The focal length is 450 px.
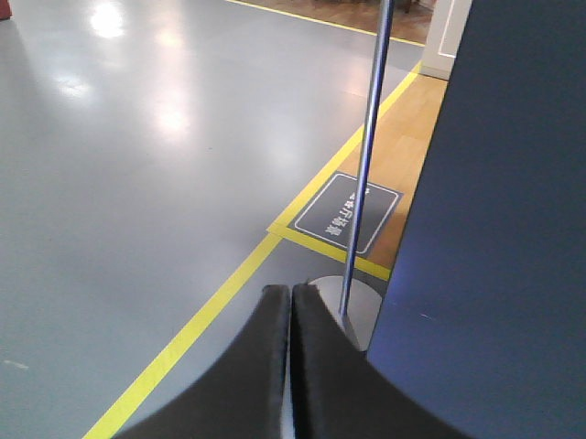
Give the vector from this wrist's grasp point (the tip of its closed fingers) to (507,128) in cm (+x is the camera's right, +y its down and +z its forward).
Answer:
(21.3, -10.5, 33.4)

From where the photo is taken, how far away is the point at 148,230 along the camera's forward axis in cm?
159.4

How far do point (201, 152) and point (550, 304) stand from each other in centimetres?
169.1

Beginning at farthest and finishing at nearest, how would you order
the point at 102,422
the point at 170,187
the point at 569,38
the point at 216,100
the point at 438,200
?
1. the point at 216,100
2. the point at 170,187
3. the point at 102,422
4. the point at 438,200
5. the point at 569,38

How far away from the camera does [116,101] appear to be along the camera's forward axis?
7.784 feet

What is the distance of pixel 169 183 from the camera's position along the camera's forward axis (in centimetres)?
183.0

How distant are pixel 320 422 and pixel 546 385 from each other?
674 mm

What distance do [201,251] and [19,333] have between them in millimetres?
555

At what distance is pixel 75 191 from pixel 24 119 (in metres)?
0.71

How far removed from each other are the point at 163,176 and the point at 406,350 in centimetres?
140.6

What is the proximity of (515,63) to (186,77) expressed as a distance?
248.9 cm

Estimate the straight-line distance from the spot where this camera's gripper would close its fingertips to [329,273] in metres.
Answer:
1.37

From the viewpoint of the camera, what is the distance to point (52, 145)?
78.85 inches

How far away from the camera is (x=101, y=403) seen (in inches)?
43.30

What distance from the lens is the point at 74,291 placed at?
136.3 cm

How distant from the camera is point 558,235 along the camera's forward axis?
1.604 ft

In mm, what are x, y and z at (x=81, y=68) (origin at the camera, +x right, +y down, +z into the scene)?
(-1246, -798, 2689)

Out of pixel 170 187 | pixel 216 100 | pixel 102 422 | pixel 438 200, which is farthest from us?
pixel 216 100

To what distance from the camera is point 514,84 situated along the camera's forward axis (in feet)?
1.41

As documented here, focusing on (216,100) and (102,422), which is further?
(216,100)

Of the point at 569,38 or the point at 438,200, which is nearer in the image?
the point at 569,38

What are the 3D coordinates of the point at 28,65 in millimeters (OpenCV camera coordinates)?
(-1543, -809, 2672)

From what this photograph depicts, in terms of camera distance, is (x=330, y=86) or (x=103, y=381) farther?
(x=330, y=86)

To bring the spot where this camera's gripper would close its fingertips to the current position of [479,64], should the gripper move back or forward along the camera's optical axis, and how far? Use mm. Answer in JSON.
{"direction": "forward", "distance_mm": 315}

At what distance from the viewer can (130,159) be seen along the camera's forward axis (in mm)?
1951

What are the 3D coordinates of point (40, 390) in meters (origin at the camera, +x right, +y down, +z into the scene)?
(-0.618, 0.458, 1.118)

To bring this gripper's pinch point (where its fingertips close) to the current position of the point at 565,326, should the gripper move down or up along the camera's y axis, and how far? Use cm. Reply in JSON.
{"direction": "down", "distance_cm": 11.8}
